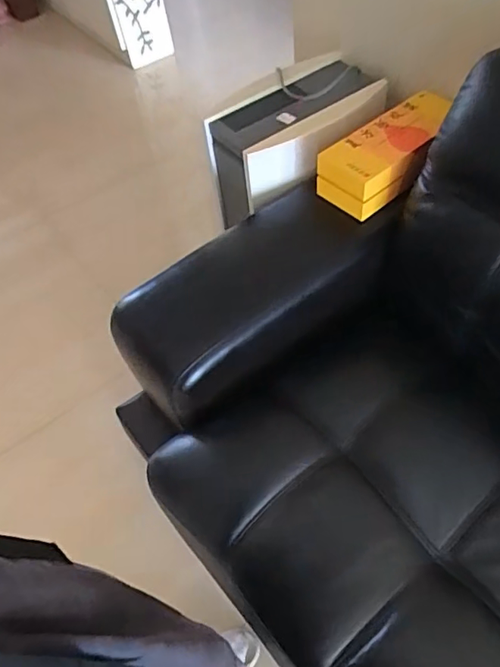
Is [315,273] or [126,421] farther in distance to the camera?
[126,421]

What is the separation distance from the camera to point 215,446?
996 mm

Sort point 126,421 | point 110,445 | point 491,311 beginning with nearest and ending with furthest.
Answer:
point 491,311 → point 126,421 → point 110,445

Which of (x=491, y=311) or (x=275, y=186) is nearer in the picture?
(x=491, y=311)

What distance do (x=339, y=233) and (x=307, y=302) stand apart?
6.54 inches

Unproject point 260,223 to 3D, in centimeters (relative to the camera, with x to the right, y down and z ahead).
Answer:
(2.8, -24.4, 114.6)

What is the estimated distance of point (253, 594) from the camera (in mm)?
871

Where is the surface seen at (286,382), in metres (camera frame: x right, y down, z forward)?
(0.079, 0.104, 1.039)

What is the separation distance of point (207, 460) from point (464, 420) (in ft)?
1.639

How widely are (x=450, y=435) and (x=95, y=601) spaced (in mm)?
633

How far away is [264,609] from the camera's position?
0.856 m

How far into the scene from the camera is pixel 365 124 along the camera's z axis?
1.085 meters

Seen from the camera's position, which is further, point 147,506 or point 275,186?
point 147,506

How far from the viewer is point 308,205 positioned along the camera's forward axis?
44.64 inches

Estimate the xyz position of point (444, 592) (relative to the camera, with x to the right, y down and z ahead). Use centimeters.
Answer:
(33.1, 44.1, 79.3)

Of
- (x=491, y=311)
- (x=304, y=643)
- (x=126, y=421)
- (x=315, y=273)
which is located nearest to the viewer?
(x=304, y=643)

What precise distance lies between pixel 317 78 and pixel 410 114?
259 millimetres

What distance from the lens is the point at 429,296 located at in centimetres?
97.1

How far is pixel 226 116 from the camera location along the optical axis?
47.38 inches

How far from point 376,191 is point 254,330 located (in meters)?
0.383

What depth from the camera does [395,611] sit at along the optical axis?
0.796 metres

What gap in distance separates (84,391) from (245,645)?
84.5cm

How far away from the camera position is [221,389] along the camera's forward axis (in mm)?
1053
